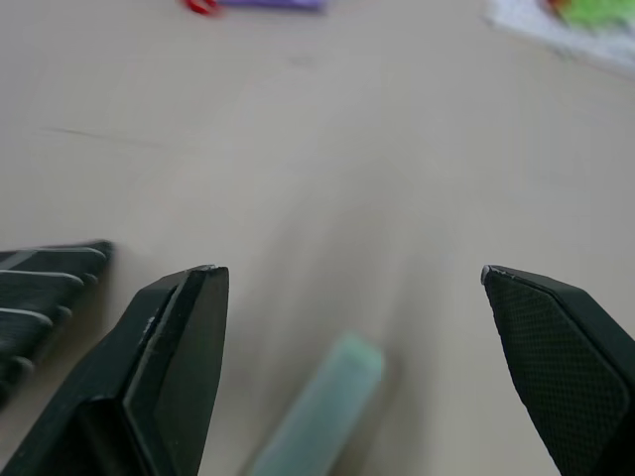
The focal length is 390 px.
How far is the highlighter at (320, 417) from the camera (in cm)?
15.6
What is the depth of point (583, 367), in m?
0.06
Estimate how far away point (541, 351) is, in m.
0.08
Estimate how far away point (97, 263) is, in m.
0.19
